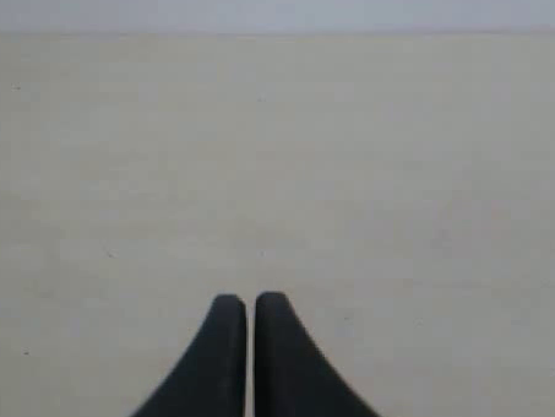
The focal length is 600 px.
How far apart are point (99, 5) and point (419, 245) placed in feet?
1.49

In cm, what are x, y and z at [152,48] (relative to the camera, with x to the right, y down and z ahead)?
(-13.4, -17.1, 63.4)

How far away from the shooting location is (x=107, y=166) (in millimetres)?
456

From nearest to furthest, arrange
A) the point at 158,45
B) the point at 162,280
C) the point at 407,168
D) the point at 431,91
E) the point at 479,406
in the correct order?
the point at 479,406 < the point at 162,280 < the point at 407,168 < the point at 431,91 < the point at 158,45

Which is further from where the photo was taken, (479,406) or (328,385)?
(479,406)

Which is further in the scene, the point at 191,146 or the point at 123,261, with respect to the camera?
the point at 191,146

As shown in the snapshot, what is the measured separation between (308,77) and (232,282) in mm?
282

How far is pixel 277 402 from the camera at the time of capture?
8.1 centimetres

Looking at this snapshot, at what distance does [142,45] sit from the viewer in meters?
0.64

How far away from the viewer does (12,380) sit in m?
0.30

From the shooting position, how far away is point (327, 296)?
0.35 m

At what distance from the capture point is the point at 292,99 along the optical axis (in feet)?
1.78

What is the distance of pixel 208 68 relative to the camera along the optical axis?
59.5cm

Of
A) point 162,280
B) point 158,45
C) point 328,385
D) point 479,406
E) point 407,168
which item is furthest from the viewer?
point 158,45

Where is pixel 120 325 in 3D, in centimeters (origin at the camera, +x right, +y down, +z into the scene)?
(-8.6, 6.4, 33.4)

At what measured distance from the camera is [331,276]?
36.6 centimetres

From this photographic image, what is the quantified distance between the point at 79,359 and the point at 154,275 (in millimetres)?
68

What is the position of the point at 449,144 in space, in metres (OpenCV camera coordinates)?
(0.136, -0.051, 0.484)

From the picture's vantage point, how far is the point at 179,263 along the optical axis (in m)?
0.37

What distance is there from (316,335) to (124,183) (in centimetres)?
19.2

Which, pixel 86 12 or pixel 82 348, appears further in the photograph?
pixel 86 12

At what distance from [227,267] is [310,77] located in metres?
0.27

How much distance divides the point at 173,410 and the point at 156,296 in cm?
28.0
